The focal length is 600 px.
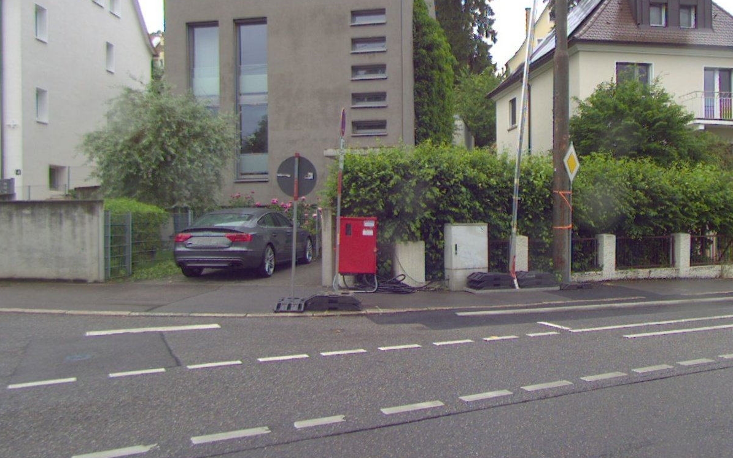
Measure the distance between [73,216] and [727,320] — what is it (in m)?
11.5

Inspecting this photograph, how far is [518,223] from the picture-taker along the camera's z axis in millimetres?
12452

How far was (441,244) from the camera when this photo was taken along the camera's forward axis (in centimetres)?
1151

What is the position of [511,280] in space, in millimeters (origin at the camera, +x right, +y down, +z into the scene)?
(2765, 940, 11313)

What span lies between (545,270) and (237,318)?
6.06m

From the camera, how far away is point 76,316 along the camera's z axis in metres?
8.08

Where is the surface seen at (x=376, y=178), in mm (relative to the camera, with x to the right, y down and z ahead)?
(209, -909, 11479)

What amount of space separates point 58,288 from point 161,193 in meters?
7.57

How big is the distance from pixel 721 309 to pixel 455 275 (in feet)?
14.7

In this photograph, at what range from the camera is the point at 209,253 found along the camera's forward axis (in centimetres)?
1195

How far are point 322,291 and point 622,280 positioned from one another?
6.85 metres

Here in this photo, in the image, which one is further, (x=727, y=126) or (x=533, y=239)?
(x=727, y=126)

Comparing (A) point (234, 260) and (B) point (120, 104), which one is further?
(B) point (120, 104)

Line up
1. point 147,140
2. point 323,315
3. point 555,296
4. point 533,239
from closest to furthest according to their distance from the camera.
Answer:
1. point 323,315
2. point 555,296
3. point 533,239
4. point 147,140

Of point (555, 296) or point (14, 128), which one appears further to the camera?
point (14, 128)

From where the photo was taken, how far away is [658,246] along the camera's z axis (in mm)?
14328

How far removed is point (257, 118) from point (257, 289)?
13.0 m

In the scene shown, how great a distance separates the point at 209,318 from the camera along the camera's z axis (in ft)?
26.3

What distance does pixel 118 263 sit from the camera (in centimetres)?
1304

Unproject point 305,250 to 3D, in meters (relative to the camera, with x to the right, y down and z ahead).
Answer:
(-1.53, 0.51, 15.50)

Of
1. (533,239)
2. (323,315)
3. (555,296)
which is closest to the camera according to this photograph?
(323,315)

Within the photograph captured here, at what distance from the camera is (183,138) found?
50.3 ft

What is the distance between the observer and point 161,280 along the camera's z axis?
11751 millimetres
